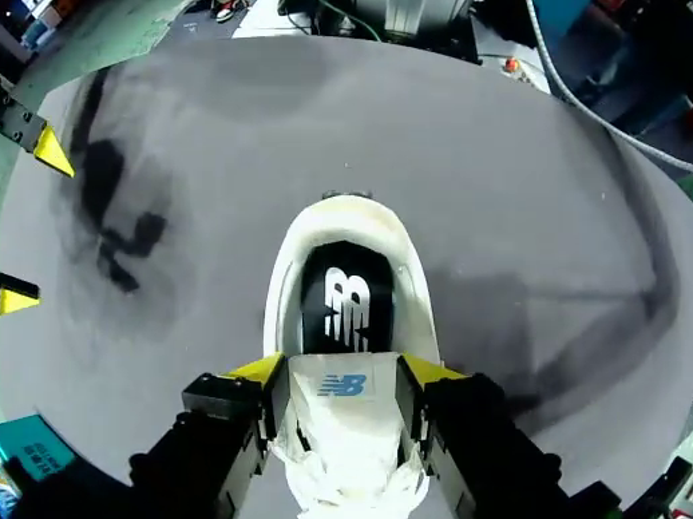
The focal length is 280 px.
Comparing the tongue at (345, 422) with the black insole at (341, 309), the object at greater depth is the black insole.
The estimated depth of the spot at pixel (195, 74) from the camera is 252 mm.
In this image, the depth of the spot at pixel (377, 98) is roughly 244 mm.
